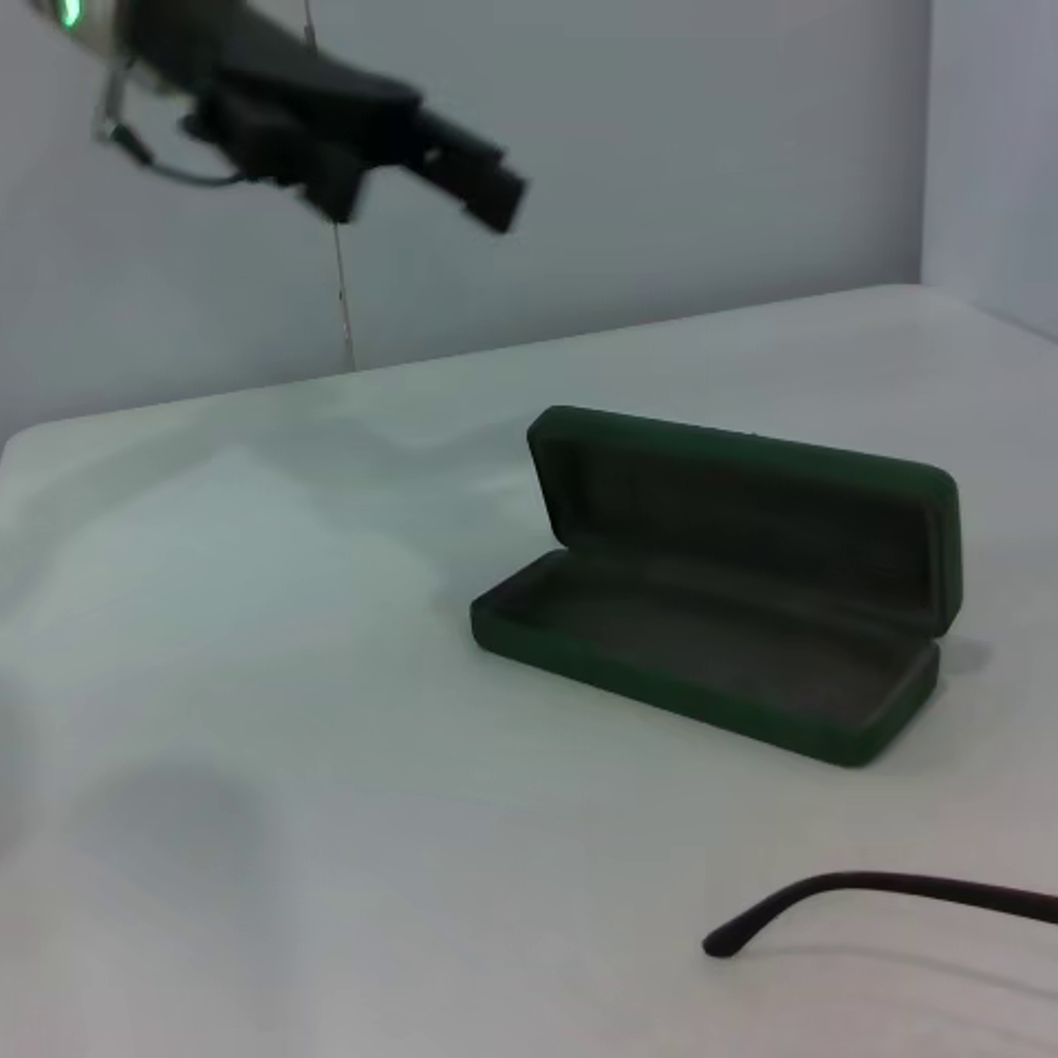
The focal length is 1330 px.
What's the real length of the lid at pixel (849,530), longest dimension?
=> 16.6 cm
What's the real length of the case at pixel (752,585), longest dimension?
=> 16.0 cm
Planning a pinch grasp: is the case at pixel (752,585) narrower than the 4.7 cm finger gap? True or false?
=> False
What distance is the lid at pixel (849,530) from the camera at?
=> 46.8 cm
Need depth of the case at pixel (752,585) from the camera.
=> 50.8 cm
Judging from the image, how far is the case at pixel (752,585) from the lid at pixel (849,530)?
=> 5.0 cm
